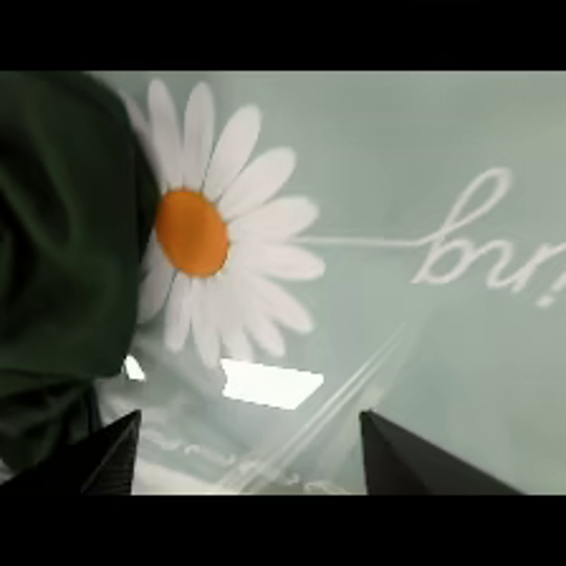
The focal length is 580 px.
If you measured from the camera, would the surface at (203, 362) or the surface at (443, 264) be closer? the surface at (443, 264)
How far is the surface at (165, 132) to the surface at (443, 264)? approximately 4.6 inches
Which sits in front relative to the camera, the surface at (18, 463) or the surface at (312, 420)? the surface at (312, 420)
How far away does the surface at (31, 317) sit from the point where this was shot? approximately 9.7 inches
